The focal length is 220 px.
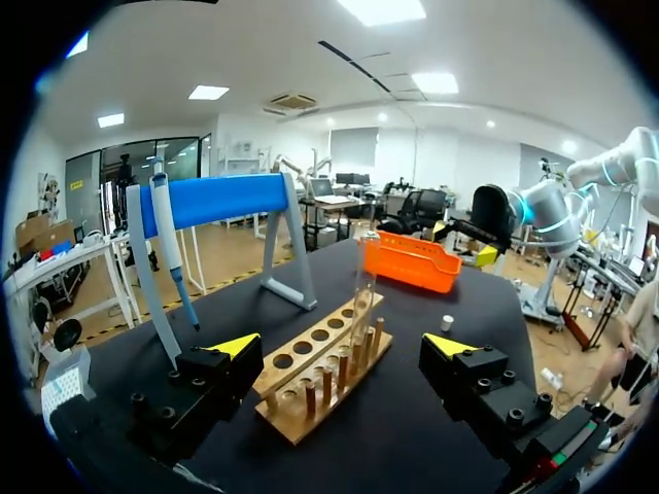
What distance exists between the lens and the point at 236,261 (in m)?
2.55

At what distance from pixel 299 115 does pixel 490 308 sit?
17.180 ft

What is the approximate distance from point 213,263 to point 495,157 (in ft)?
18.74

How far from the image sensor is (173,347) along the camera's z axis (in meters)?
0.21

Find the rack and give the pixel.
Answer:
[324, 366]

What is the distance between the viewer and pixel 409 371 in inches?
11.57

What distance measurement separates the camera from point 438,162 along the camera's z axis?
4.38 m

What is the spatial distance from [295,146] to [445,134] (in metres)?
3.82

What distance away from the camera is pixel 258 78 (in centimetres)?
225.4

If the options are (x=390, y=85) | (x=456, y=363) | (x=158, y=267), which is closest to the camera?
(x=456, y=363)

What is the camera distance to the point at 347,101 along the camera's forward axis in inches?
135.80

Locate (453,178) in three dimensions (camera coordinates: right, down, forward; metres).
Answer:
(2.586, -1.814, 4.296)

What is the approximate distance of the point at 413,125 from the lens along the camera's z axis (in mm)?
4301

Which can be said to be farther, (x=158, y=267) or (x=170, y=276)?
(x=158, y=267)

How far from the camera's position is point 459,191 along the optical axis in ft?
14.16

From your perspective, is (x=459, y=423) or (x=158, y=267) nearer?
(x=459, y=423)

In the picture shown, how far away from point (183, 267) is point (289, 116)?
413.2 cm

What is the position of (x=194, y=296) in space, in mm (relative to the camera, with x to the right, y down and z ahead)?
(-1384, 371, 1715)
